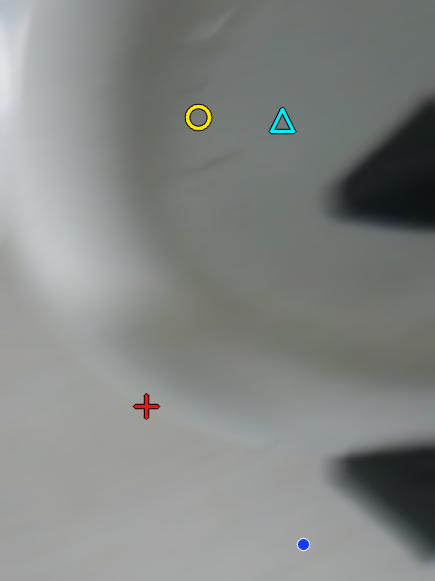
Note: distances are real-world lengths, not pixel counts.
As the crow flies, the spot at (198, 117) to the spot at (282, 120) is 0.7 in.
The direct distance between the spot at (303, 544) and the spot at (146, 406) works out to 1.8 in.
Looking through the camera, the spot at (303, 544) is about 6.2 in away.
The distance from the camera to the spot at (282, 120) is 6.5 in.
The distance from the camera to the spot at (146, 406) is 6.7 in.
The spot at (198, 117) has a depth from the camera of 6.5 in.
